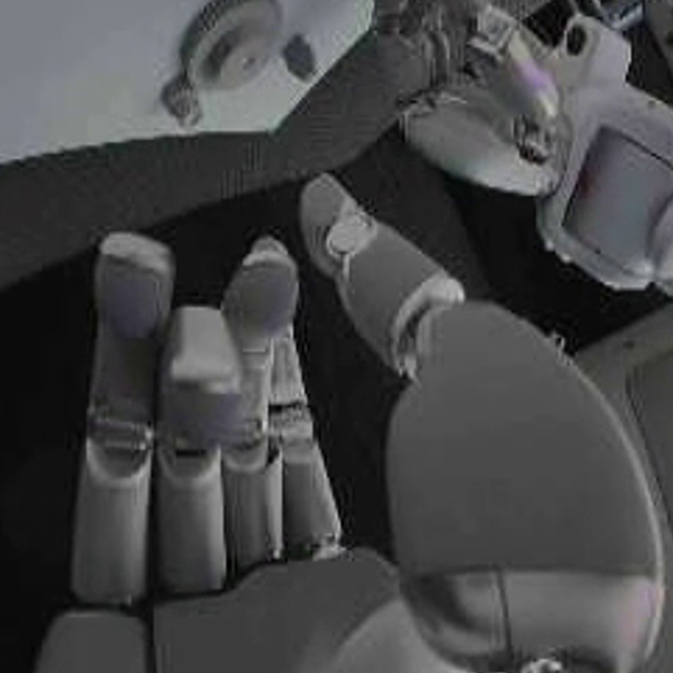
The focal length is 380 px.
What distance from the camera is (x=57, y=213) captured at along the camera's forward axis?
0.686 feet

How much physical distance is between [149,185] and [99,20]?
0.18m

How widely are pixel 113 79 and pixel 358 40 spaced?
0.754ft

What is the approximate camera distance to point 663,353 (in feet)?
5.88

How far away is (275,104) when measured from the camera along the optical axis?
310 millimetres

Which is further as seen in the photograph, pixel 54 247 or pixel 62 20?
pixel 54 247

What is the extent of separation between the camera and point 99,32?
0.398 feet

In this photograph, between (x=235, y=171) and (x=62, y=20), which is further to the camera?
(x=235, y=171)

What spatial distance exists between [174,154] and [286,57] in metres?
0.11

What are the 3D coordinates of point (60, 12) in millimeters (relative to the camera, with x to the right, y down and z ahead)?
(-104, -97, 99)

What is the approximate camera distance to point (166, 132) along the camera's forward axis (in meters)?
0.23

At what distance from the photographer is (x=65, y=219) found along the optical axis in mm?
223

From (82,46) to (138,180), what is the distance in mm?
148

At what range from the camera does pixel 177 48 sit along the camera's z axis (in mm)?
166

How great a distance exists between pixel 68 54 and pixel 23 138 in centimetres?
4.4

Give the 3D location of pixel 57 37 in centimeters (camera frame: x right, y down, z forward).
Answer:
(-11.1, -9.5, 10.7)

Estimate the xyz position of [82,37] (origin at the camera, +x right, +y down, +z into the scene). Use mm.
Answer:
(-106, -100, 117)

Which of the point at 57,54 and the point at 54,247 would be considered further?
the point at 54,247

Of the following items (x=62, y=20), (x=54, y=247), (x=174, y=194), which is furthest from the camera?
(x=174, y=194)

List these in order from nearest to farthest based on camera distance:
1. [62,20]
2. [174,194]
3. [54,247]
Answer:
[62,20] → [54,247] → [174,194]

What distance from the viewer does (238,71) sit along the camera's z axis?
18.6 cm

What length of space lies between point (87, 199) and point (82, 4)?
14.9 centimetres

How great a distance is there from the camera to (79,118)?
6.10 inches
